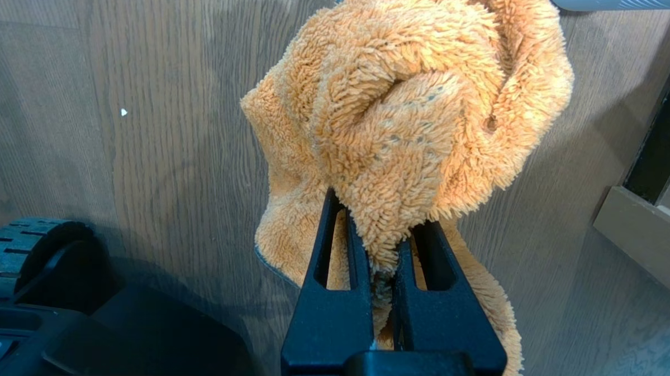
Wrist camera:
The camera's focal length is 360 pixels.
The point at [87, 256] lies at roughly 0.464 meters from the camera.
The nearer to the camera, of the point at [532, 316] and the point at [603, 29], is the point at [603, 29].
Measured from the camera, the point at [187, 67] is 0.382 meters away.
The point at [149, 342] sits 0.425 meters from the camera.
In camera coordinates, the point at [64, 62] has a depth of 0.389 meters.
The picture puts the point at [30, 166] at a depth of 0.443 meters.
